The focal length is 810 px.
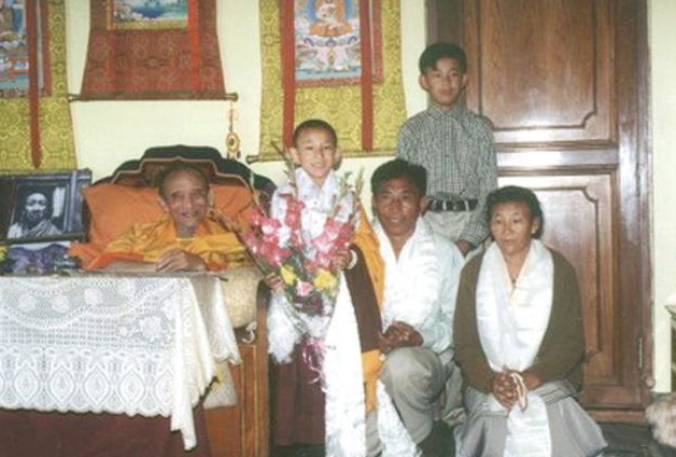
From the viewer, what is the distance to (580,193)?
445cm

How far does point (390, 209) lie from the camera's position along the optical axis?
366 cm

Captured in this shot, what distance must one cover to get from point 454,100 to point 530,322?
1.31 meters

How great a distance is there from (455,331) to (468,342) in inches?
3.6

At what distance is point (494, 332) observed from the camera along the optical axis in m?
3.45

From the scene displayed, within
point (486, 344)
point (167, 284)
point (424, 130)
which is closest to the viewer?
point (167, 284)

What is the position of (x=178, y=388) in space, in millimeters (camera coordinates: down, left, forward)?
(548, 548, 2790)

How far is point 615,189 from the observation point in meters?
4.42

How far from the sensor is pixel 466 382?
3606mm

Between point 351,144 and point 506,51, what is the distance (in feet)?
3.28

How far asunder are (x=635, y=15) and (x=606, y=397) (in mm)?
2071

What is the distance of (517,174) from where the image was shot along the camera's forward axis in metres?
4.50

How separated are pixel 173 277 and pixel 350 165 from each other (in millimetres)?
2004

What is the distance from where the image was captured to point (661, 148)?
4443mm

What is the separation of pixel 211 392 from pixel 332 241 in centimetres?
80

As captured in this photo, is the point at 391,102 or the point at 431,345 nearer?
the point at 431,345

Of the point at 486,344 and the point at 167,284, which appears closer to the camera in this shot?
the point at 167,284

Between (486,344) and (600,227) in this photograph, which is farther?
(600,227)

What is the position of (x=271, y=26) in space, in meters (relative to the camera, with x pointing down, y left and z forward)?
(-1.17, 0.38, 4.74)

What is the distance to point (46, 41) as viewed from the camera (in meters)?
4.89

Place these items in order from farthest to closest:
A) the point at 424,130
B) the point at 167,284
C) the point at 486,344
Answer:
the point at 424,130, the point at 486,344, the point at 167,284

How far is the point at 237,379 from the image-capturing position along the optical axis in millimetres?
3275

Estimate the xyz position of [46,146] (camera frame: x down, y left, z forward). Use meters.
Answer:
(-0.49, 1.74, 4.89)
